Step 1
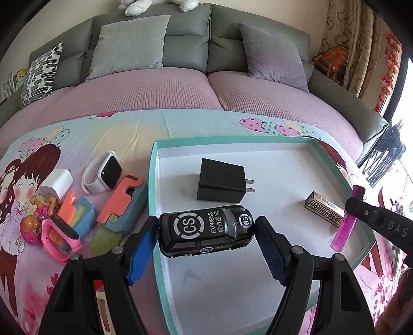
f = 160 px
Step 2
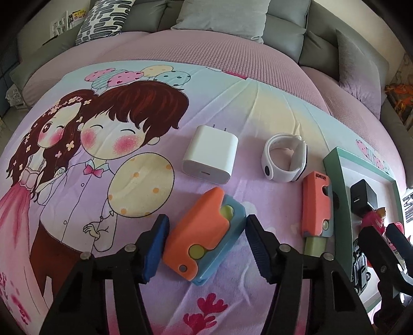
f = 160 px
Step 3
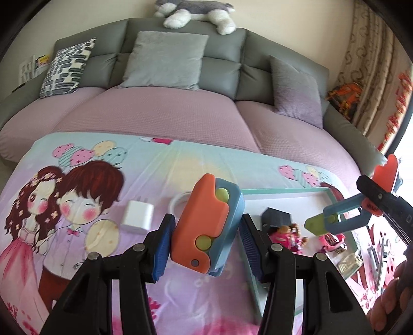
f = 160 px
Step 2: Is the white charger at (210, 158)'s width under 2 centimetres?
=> no
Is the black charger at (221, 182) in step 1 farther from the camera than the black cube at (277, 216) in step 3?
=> no
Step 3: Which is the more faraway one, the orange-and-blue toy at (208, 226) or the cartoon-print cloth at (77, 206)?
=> the cartoon-print cloth
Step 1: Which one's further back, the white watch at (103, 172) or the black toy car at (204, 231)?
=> the white watch
